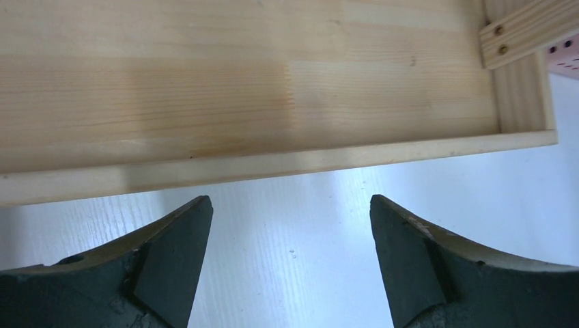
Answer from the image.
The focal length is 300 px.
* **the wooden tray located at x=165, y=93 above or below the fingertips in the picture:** Above.
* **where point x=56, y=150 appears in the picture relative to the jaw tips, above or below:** Above.
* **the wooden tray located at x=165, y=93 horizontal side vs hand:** Left.
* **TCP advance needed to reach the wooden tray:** 9.7 cm.
